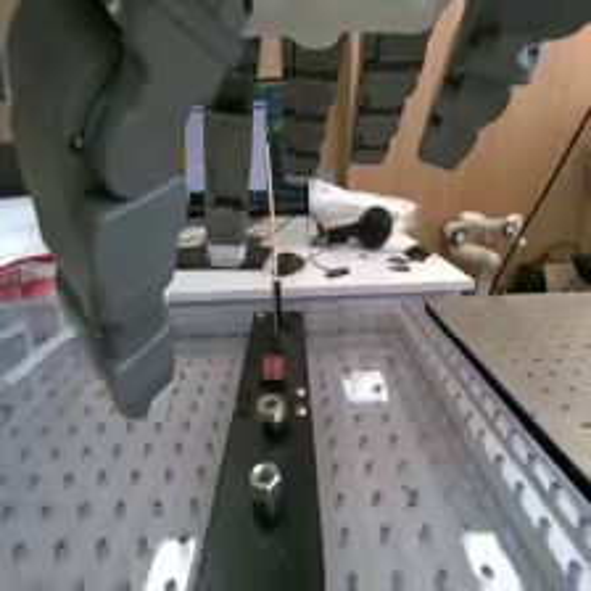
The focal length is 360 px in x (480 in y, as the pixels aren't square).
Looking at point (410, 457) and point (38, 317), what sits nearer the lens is point (410, 457).
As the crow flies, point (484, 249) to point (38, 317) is 2642 millimeters.
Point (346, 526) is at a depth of 225 millimeters.
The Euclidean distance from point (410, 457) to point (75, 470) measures 251 millimeters.
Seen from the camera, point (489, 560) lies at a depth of 204 millimeters.
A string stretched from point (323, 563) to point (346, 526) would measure 33 millimeters.
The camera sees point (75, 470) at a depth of 268 millimeters.
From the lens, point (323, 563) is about 196 millimeters away.
